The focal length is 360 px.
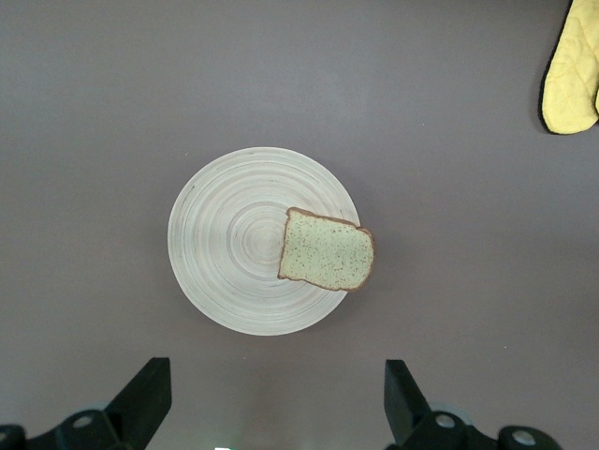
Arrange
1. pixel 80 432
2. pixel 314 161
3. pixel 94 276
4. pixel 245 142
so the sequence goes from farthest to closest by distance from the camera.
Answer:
pixel 94 276
pixel 245 142
pixel 314 161
pixel 80 432

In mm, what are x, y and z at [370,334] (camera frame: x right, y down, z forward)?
(117, 182, 629)

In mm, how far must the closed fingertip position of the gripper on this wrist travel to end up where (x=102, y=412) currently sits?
74

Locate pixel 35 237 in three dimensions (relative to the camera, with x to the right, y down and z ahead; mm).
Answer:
(-443, 14, 595)

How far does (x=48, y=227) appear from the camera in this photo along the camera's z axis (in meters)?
0.59

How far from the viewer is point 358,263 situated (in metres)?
0.54

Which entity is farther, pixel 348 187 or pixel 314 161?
pixel 348 187

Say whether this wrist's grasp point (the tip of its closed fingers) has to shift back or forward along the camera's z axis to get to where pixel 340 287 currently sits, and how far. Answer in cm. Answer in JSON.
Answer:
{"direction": "forward", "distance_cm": 39.1}

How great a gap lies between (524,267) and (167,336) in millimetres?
621

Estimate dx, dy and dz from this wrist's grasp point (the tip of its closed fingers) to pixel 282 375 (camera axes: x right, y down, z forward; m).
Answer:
(-0.026, 0.198, 0.479)

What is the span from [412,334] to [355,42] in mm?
482

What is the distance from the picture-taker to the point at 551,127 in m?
0.55

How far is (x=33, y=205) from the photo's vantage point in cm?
58.5

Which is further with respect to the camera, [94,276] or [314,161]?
[94,276]

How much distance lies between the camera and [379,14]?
1.740ft

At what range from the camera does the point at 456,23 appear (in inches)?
20.97

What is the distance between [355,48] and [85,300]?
602 millimetres

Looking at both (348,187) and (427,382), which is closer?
(348,187)

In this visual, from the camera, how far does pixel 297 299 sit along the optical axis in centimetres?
59.0

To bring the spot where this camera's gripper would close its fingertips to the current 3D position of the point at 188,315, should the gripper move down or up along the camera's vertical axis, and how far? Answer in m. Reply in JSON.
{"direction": "down", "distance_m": 0.087}

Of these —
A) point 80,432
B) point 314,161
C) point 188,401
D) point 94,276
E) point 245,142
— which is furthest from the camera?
point 188,401

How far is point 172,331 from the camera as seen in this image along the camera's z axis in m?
0.63

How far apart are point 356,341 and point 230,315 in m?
0.22

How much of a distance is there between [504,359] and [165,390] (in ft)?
2.17

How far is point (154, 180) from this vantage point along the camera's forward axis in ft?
1.90

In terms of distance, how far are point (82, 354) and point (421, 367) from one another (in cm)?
59.9

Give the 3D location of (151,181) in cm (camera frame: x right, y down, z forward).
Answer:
(-24.3, -7.6, 58.0)
